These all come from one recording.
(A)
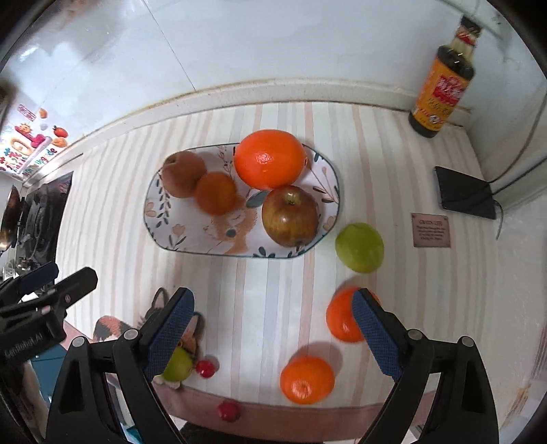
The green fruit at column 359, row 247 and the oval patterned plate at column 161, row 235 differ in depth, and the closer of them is the green fruit.
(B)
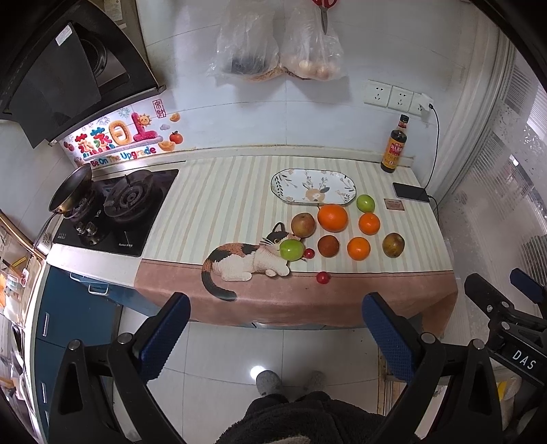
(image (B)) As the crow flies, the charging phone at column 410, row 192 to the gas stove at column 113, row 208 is 1141 mm.
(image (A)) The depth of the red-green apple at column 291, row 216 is 207 mm.
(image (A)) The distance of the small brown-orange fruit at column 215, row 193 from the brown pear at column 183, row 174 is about 54 mm.
